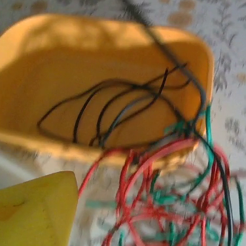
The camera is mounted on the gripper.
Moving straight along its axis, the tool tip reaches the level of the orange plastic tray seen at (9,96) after 19.4 centimeters.
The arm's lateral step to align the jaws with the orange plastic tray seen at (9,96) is 18.1 centimeters to the left.
